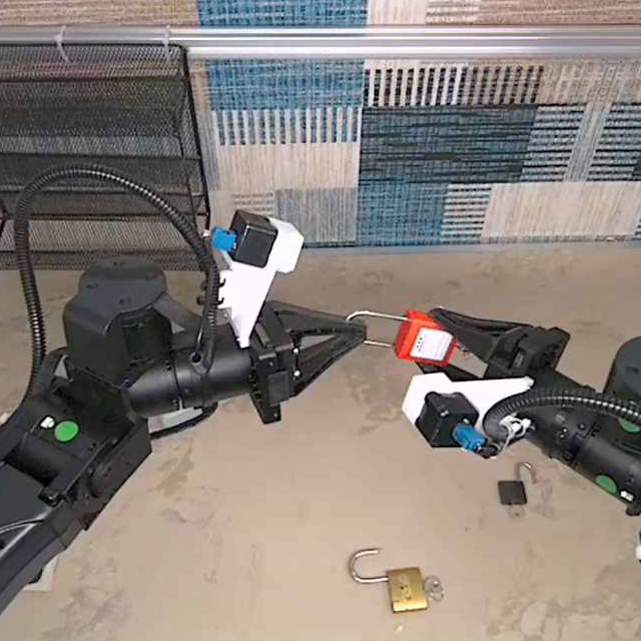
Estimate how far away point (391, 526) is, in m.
0.932
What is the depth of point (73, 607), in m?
0.870
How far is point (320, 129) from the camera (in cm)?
111.2
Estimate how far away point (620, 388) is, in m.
0.471
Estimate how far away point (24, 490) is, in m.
0.474
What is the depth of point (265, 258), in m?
0.541
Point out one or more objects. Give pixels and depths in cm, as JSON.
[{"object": "small black padlock", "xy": [507, 491], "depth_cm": 96.7}]
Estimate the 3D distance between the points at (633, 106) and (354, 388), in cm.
57.5
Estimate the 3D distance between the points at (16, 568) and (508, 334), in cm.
37.4
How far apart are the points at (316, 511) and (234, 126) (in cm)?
56.0
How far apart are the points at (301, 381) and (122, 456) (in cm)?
15.4
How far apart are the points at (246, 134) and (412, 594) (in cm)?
67.1
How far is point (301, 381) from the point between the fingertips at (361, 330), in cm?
6.7
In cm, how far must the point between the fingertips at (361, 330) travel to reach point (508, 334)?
11.6
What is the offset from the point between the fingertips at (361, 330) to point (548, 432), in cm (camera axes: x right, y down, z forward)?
13.0, 7.3, -6.8
